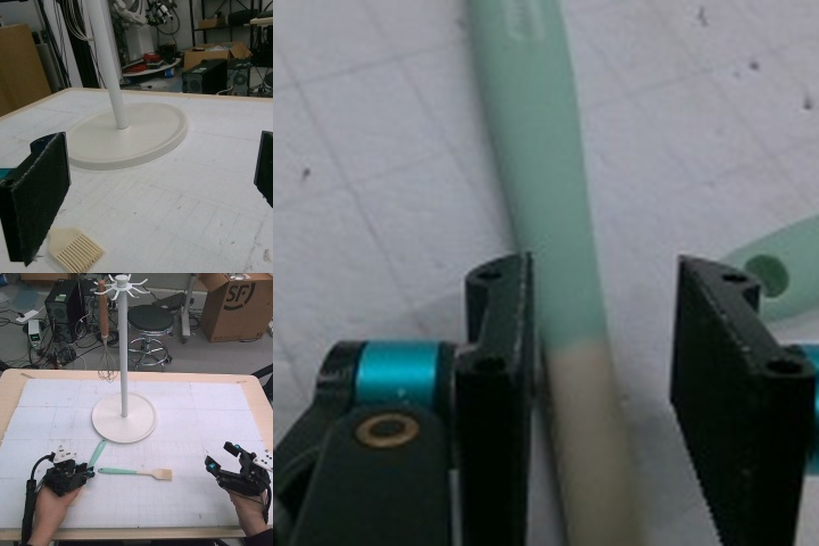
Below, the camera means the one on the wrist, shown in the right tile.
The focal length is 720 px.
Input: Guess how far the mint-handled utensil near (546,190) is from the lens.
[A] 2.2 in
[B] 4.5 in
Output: [B]
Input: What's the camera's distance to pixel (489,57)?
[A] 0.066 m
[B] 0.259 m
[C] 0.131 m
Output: [C]
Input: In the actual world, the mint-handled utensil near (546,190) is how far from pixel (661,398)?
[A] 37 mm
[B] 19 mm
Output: [A]
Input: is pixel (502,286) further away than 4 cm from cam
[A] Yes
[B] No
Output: [A]
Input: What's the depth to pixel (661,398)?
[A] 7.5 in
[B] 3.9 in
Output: [B]
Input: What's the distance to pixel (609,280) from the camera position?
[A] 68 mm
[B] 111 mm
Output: [B]
